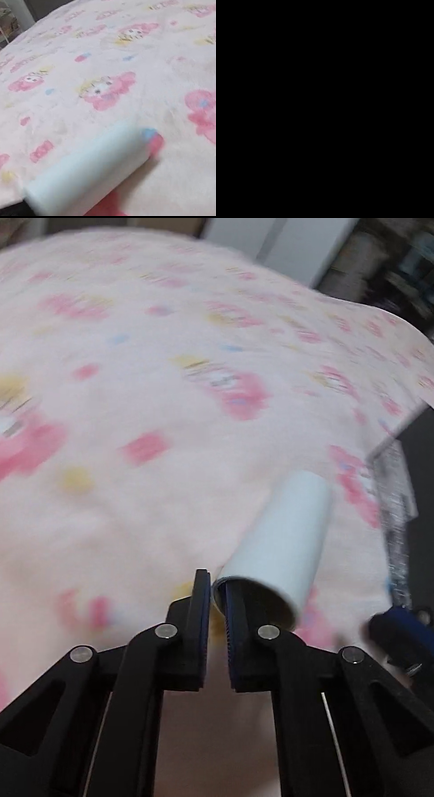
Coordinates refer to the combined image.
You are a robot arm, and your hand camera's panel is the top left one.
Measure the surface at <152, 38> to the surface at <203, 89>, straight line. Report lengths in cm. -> About 20.1 cm apart.
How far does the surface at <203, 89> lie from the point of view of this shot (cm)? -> I'd say 24.2 cm.
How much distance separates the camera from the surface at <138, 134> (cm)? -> I'd estimate 17.6 cm.
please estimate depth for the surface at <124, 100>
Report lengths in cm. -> Estimated at 27.9 cm.
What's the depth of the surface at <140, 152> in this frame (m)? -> Around 0.174 m.
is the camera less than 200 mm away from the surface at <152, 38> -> no
